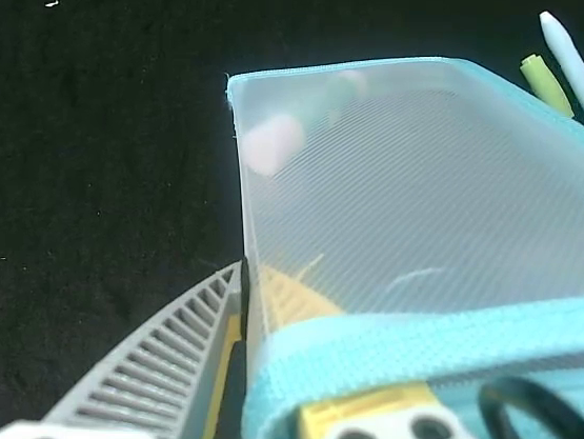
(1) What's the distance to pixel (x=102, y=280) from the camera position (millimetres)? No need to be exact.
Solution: 283 millimeters
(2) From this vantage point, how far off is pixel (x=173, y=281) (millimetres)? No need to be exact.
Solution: 281 millimeters
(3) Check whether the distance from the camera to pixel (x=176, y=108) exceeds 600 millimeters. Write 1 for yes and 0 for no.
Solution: 0
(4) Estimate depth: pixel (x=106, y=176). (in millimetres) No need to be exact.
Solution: 282 millimeters
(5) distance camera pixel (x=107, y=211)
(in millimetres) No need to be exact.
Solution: 282 millimeters
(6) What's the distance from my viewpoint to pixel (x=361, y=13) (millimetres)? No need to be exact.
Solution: 278 millimeters
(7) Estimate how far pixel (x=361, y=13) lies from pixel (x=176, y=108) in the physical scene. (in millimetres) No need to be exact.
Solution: 122 millimeters
